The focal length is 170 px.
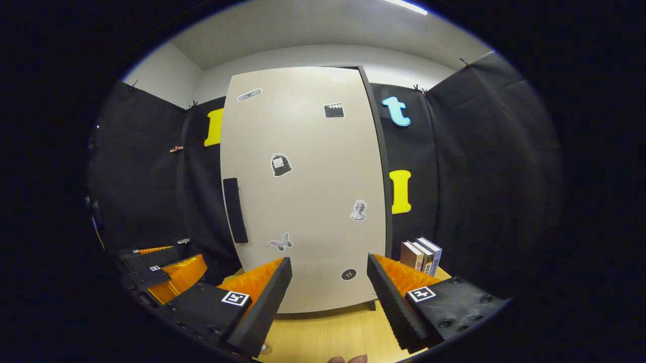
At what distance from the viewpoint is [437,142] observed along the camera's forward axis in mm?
772

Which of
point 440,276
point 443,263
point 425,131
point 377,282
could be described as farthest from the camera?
point 425,131

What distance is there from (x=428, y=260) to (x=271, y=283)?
0.432m

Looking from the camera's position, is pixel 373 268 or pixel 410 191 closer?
pixel 373 268

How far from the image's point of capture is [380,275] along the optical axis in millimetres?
99

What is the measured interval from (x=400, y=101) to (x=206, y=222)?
147.7cm

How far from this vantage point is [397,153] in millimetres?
789

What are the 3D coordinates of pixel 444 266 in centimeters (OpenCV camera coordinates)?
(69.0, 52.7, 60.0)

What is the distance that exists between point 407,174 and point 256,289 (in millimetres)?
877

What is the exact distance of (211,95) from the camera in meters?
0.788

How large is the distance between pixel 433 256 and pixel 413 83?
1.270 metres

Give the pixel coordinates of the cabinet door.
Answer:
(303, 191)

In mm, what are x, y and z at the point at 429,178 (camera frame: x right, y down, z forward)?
(612, -46, 785)

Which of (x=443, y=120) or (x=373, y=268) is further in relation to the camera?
(x=443, y=120)

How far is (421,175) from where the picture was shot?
2.574ft

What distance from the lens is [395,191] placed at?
2.566 ft

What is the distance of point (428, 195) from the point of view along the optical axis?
0.783 meters

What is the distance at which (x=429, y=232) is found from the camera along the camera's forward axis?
0.771 m
